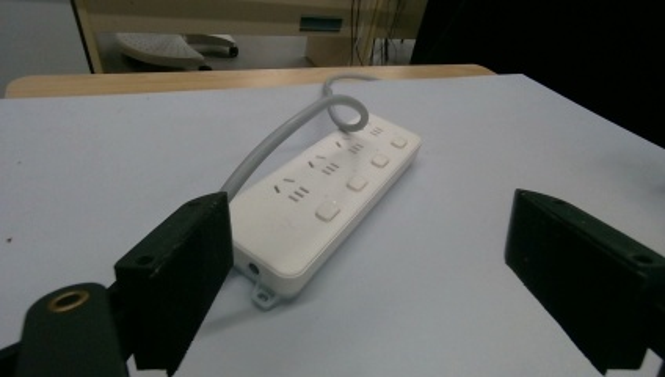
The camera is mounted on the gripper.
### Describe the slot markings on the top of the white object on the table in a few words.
Rows of dark, narrow socket slots

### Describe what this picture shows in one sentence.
A white power strip with a grey cable lies on a pale tabletop between two black gripper fingers.

### Kindly provide the distance between the power strip located at (337, 192) and the spot at (457, 358). Use centimeters. A rough figure will do. Say it as you would aloud.
Thirteen centimetres

### Estimate how far from the lens the power strip located at (337, 192) is. Use centimeters. A rough figure will do. Say it as you would aloud.
Twenty-five centimetres

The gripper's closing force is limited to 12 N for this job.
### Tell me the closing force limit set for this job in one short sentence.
The closing force limit is 12 N.

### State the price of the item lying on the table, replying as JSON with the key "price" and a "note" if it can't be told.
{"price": null, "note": "The price can't be told from the photo."}

### Give the depth of the spot at (406, 90) relative to the camera. Use centimeters. A rough figure will do. Say it as you would aloud.
Fifty centimetres

